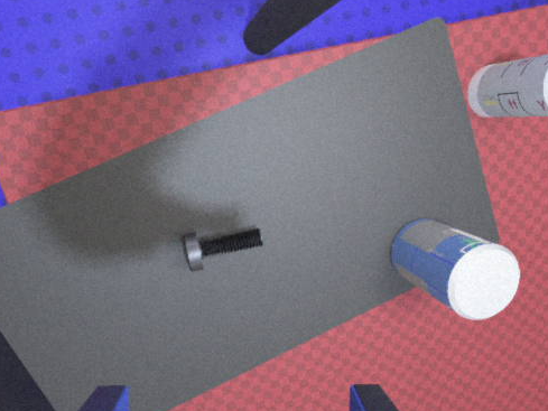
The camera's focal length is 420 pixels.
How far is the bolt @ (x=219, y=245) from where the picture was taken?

0.405 m

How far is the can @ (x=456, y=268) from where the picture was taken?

0.376 m

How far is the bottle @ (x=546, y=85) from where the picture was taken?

0.371 m

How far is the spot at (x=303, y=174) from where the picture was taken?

0.438 m

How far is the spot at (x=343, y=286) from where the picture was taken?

0.475 m

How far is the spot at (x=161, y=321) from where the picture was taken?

0.433 m

